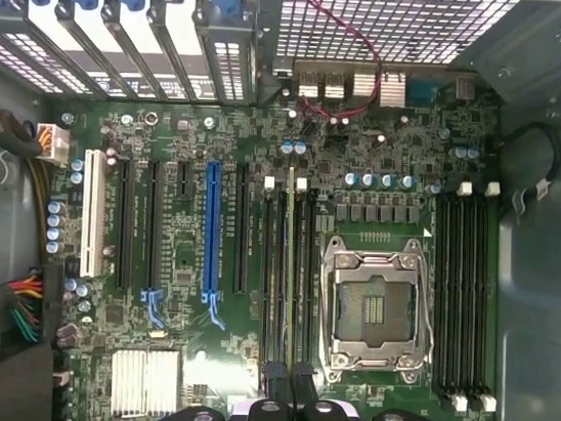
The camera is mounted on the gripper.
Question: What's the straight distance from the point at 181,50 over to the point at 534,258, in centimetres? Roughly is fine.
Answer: 25 cm.

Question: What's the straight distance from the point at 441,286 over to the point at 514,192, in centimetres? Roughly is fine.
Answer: 8 cm.

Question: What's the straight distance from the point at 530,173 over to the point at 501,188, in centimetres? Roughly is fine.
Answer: 3 cm.

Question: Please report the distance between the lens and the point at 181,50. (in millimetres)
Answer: 209 mm.

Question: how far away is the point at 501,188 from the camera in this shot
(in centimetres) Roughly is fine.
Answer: 30 cm.

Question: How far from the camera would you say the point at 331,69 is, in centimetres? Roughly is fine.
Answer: 27 cm.

